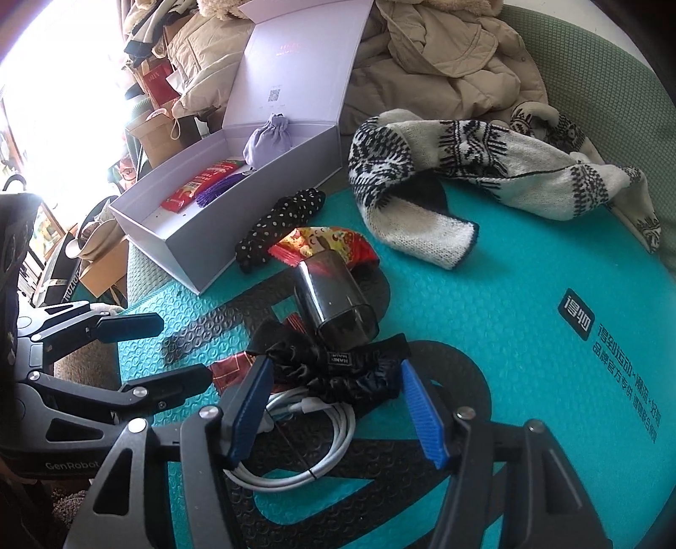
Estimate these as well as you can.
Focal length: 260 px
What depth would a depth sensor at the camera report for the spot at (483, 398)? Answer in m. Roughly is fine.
0.13 meters
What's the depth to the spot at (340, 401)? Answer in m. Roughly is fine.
0.13 meters
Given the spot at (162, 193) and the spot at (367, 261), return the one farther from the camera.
The spot at (162, 193)
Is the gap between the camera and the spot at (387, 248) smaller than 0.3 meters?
Yes
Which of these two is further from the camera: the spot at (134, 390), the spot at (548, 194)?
The spot at (548, 194)
